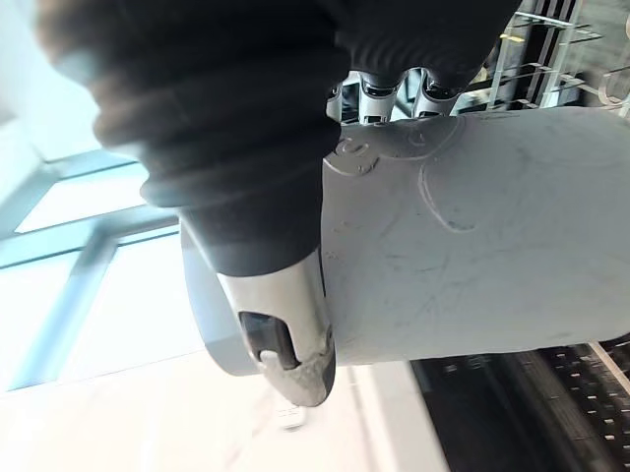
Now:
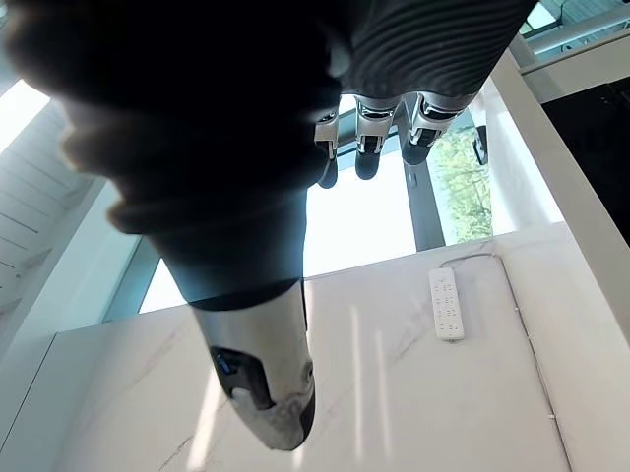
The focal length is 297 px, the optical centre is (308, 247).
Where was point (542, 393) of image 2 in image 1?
out of view
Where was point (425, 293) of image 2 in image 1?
hidden
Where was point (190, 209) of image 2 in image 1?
on the gripper
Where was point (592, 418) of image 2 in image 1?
out of view
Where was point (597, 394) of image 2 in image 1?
out of view
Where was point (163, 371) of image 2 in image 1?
out of view
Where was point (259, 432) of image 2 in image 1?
on the gripper
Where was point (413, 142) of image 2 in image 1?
moved
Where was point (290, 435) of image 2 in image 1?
on the gripper
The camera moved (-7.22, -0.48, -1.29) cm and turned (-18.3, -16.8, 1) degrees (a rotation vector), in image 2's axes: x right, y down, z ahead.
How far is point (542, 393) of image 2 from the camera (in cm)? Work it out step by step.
Match in image 1: out of view, so can't triangulate
Depth by eye: about 68.4 cm
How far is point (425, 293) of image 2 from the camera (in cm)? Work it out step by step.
Match in image 1: hidden, so can't triangulate
Depth by eye: about 93.1 cm
